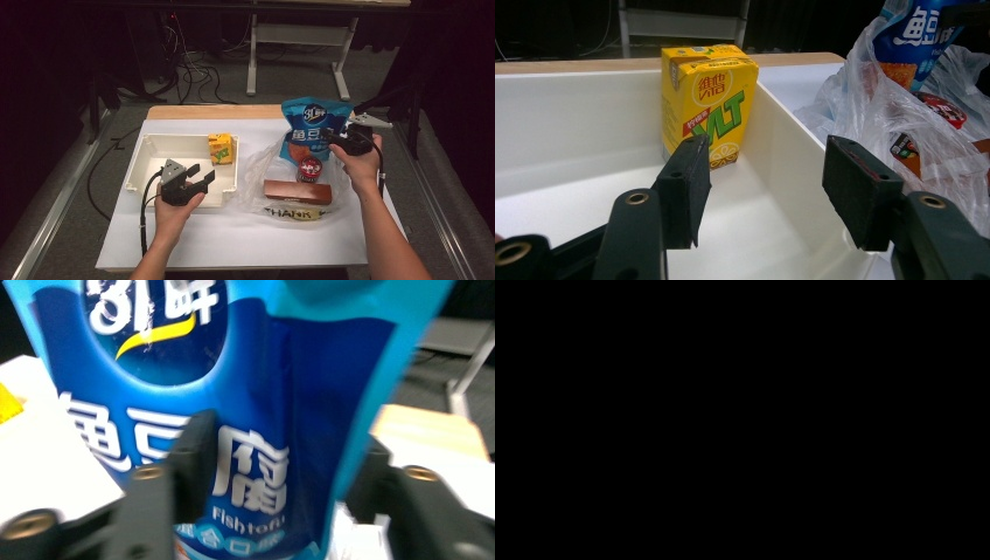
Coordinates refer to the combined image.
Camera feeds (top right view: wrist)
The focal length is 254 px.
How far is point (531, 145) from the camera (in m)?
0.196
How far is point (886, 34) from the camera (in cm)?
27.0
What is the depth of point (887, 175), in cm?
7.2
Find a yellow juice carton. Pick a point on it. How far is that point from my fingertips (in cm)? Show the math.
Where the fingertips would meet: at (766, 154), depth ≈ 11.2 cm
Yellow juice carton: at (709, 99), depth ≈ 18.7 cm
Ahead = object depth − fingertip depth = 18.7 − 11.2 = 7.5 cm
Right of the fingertips ≈ -3.5 cm
Down from the fingertips ≈ -3.6 cm
Straight-line distance = √(ahead² + right² + down²) = √(7.5² + (-3.5)² + (-3.6)²) = 9.0 cm
